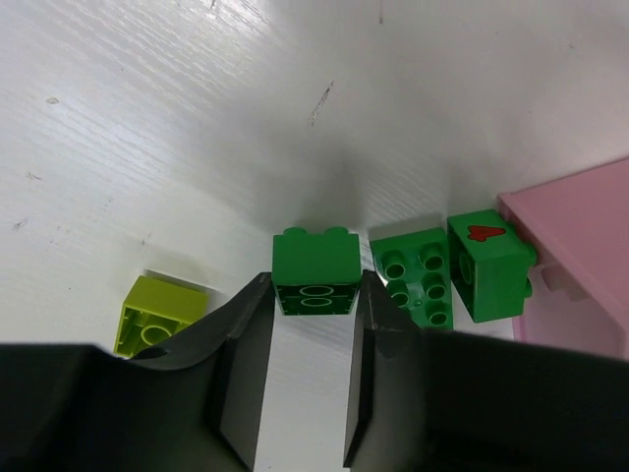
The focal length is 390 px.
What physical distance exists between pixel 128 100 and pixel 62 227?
0.064 meters

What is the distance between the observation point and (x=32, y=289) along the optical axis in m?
0.176

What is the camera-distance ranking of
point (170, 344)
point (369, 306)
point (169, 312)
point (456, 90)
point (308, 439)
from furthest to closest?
1. point (308, 439)
2. point (169, 312)
3. point (456, 90)
4. point (369, 306)
5. point (170, 344)

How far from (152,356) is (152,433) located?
0.69 inches

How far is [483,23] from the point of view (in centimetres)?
12.2

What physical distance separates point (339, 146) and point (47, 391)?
122 mm

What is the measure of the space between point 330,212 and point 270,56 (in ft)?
0.204

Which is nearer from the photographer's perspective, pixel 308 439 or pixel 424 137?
pixel 424 137

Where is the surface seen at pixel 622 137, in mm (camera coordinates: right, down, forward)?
(115, -38, 143)

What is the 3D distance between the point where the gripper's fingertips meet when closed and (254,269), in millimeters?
31

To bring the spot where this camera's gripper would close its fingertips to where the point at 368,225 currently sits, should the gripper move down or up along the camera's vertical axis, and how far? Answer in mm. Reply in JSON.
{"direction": "up", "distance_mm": 22}

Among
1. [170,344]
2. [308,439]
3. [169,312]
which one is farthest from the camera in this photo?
[308,439]

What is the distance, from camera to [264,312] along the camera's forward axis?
0.127 meters

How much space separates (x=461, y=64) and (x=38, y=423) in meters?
0.142

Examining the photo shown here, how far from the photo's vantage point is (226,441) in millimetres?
83

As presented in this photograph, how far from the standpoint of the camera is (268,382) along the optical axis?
214 mm

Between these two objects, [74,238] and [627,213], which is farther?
[74,238]

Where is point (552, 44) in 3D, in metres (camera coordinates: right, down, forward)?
(0.079, -0.064, 0.126)

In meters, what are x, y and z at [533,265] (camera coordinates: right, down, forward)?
(0.081, 0.010, 0.142)

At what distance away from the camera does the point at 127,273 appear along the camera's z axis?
17.2 centimetres

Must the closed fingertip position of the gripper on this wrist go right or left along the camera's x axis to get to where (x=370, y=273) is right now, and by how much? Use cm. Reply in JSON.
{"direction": "right", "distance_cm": 2.6}

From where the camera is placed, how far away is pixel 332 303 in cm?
15.5

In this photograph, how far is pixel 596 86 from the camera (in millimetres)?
133

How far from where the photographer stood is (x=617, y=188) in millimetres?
136

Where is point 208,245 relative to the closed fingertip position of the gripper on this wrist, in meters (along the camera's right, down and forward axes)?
(-0.039, -0.014, 0.016)

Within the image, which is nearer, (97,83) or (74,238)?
(97,83)

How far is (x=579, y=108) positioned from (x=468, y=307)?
0.083m
